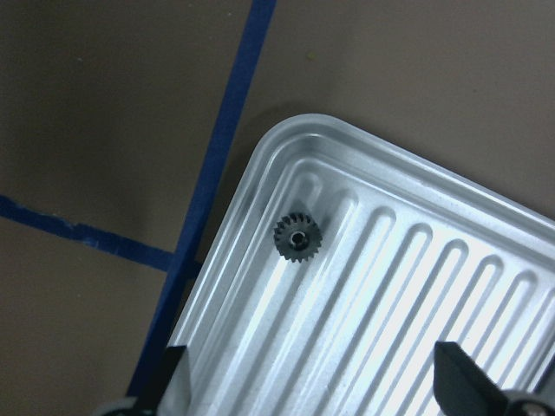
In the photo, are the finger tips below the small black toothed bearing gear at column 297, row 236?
yes

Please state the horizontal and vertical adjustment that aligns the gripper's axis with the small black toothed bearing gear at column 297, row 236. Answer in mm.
left by 3mm, then up by 41mm

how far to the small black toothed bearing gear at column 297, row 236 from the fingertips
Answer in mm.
approximately 53mm

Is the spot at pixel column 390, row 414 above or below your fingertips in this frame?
below

